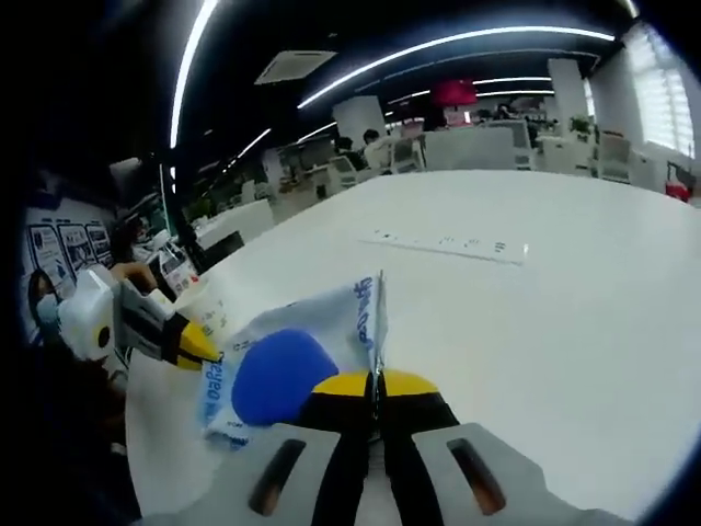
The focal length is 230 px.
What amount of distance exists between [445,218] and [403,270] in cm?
17.8

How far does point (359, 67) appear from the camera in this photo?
9.887 ft

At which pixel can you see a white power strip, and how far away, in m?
[447, 246], 0.338 m

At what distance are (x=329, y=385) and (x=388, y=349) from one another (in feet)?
0.42

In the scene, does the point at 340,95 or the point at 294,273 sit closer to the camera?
the point at 294,273

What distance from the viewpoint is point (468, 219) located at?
40.2cm

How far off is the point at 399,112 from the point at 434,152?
9.177 ft

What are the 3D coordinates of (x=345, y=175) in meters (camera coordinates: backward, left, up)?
(-3.544, 0.450, 1.466)

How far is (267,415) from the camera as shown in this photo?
135mm

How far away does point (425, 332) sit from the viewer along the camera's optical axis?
0.21 metres

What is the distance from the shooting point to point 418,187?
0.68 m

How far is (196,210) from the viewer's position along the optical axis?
2682 millimetres

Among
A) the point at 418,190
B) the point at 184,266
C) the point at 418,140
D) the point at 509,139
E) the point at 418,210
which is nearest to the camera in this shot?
the point at 184,266

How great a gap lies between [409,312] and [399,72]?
5139 mm

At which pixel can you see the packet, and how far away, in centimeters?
(287,367), 15.2 centimeters

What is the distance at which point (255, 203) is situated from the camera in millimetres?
1846

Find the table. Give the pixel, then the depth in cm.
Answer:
[570,318], 16.1 cm

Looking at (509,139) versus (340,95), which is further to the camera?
(340,95)

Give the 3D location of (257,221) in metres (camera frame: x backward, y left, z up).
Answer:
(-1.885, 1.037, 0.404)

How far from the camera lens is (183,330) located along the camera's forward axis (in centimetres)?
16.3
